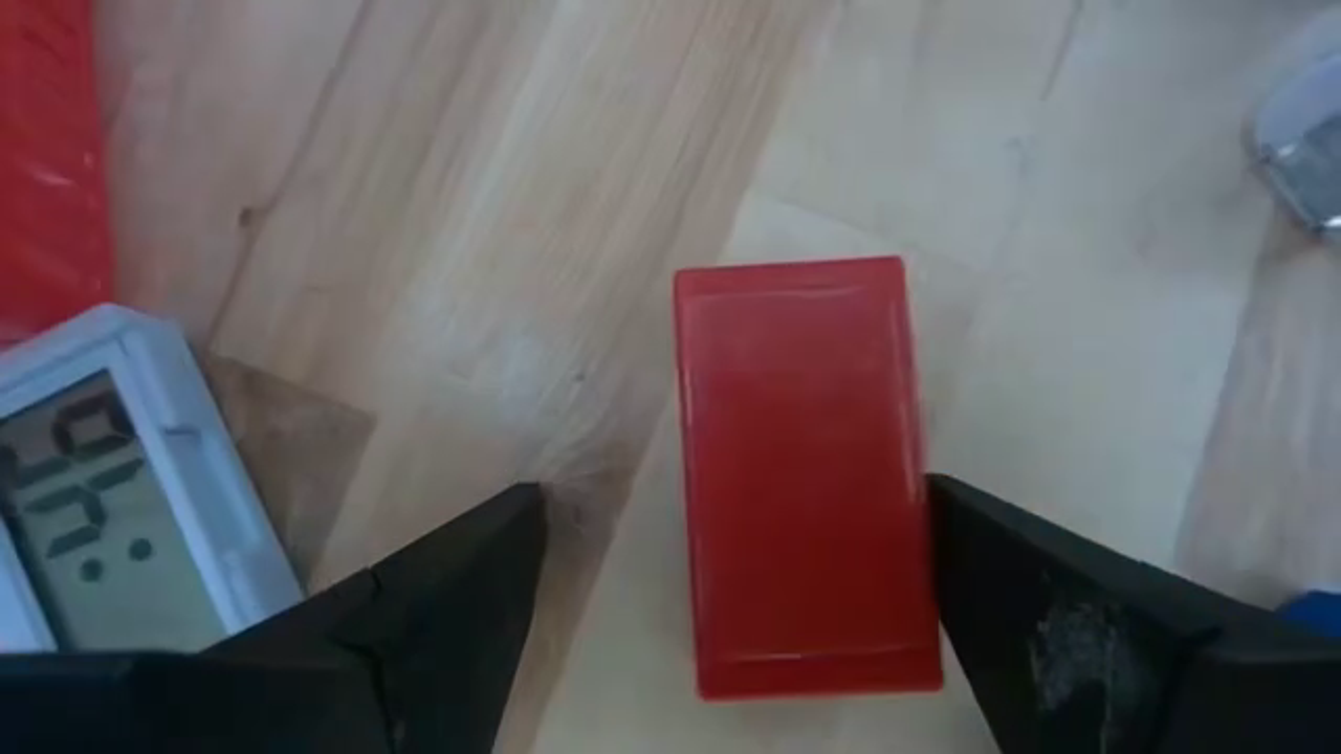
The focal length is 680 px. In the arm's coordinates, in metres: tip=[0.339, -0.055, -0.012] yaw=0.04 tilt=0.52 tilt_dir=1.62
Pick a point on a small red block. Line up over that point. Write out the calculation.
Small red block: pixel (807, 480)
Spot straight below the gripper: (737, 502)
Gap right in the image ~ 0.008 m
Gap up in the image ~ 0.003 m
Image right, in the arm's axes = (cos(yaw), sin(yaw)) = (cos(0.04), sin(0.04)) = (0.999, 0.040)
Image up, in the arm's axes = (-sin(yaw), cos(yaw)) = (-0.040, 0.999)
Move = gap right * image right + gap up * image up = 0.008 * (0.999, 0.040) + 0.003 * (-0.040, 0.999) = (0.008, 0.003) m
Target = tip + move = (0.339, -0.055) + (0.008, 0.003) = (0.347, -0.052) m
Length of the move = sqrt(0.008**2 + 0.003**2) = 0.009 m
Lined up to begin with (within 0.02 m)? 0.009 < 0.02, so yes
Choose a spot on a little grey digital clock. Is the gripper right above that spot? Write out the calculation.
Little grey digital clock: pixel (95, 514)
Spot straight below the gripper: (737, 502)
Gap right in the image ~ -0.094 m
Gap up in the image ~ -0.002 m
Image right, in the arm's axes = (cos(yaw), sin(yaw)) = (cos(0.04), sin(0.04)) = (0.999, 0.040)
Image up, in the arm's axes = (-sin(yaw), cos(yaw)) = (-0.040, 0.999)
Move = gap right * image right + gap up * image up = -0.094 * (0.999, 0.040) + (-0.002) * (-0.040, 0.999) = (-0.094, -0.006) m
Target = tip + move = (0.339, -0.055) + (-0.094, -0.006) = (0.245, -0.061) m
Length of the move = sqrt((-0.094)**2 + (-0.006)**2) = 0.094 m
Lined up (within 0.02 m)? 0.094 >= 0.02, so no
